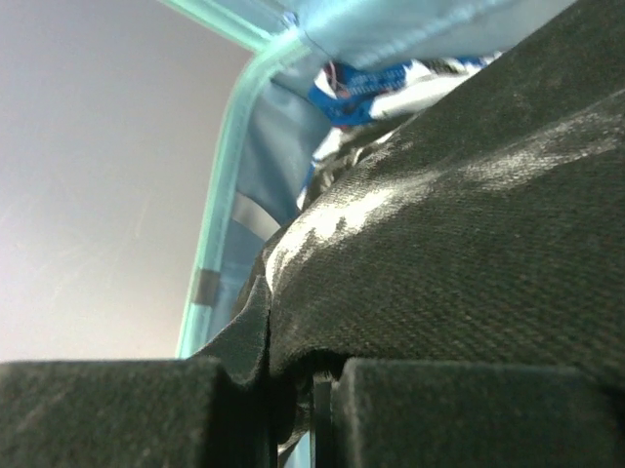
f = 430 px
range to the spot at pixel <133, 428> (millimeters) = 30
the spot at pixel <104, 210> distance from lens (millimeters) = 500
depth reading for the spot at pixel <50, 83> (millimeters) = 457
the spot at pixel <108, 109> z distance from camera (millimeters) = 494
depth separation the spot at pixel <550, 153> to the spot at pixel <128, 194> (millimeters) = 436
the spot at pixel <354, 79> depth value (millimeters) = 323
